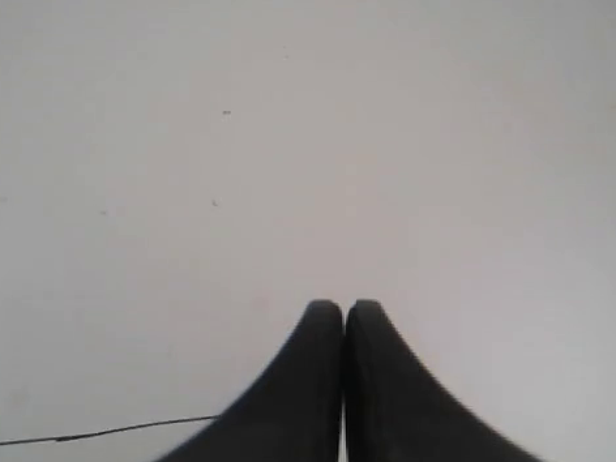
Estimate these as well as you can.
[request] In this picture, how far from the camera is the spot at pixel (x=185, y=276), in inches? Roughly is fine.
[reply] 11
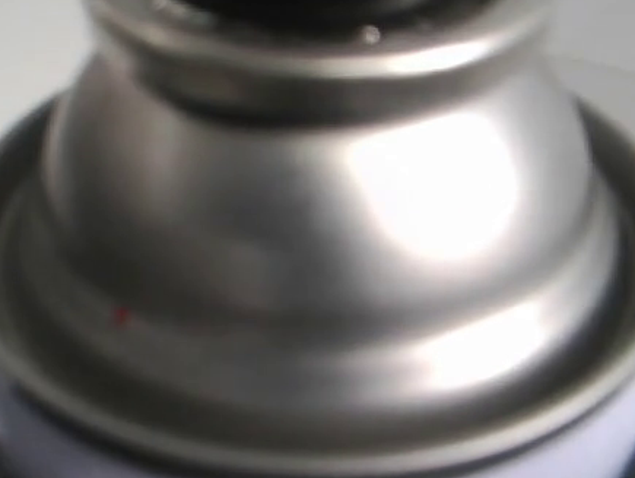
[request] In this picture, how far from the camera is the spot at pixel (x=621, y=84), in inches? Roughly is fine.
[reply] 17
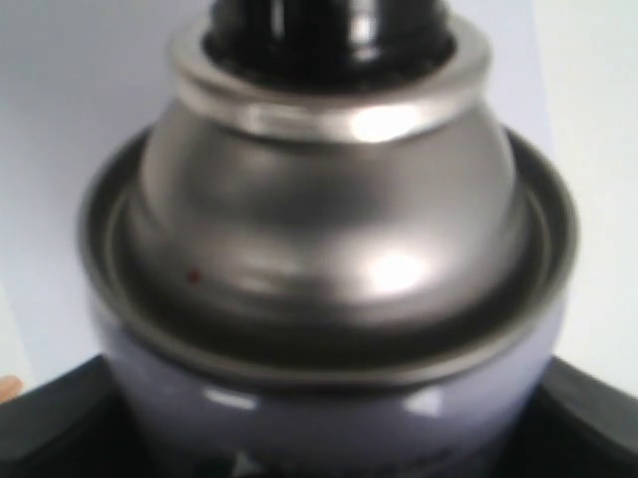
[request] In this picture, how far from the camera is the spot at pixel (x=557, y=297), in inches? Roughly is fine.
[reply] 8
